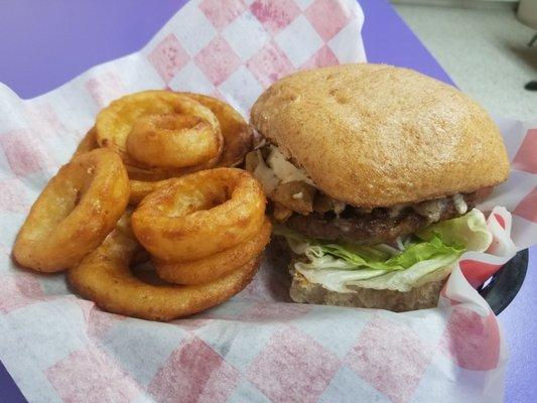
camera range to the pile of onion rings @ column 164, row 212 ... 38 cm
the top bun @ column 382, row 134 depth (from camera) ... 37 cm
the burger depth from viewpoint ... 37 cm
